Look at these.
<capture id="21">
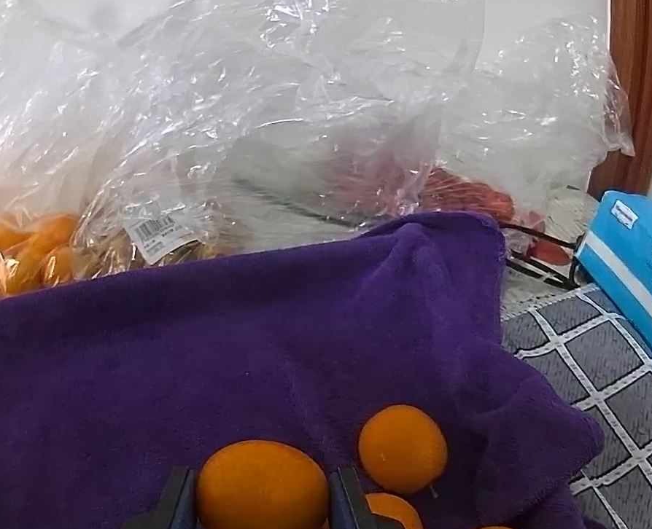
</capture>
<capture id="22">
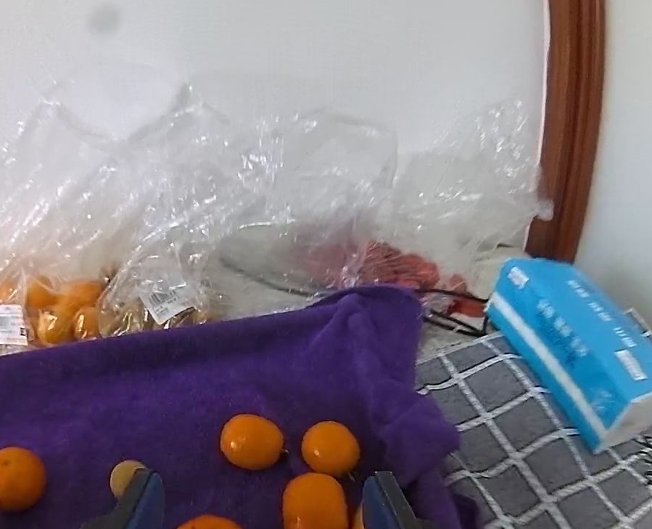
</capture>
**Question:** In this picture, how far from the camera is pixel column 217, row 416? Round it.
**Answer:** 27 centimeters from the camera.

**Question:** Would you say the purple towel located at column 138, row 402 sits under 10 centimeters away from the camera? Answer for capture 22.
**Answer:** No

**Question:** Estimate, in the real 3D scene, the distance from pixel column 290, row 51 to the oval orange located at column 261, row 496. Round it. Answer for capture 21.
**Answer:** I'd say 21 centimeters.

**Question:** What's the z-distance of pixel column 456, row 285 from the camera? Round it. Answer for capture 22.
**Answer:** 41 centimeters, roughly.

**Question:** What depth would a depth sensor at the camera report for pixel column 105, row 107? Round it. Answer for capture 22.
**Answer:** Estimated at 38 centimeters.

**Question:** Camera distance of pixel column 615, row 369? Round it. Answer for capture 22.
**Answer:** Its depth is about 24 centimeters.

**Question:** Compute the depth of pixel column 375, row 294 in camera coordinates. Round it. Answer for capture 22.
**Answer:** That's 35 centimeters.

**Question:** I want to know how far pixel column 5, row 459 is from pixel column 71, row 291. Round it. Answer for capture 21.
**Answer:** My estimate is 10 centimeters.

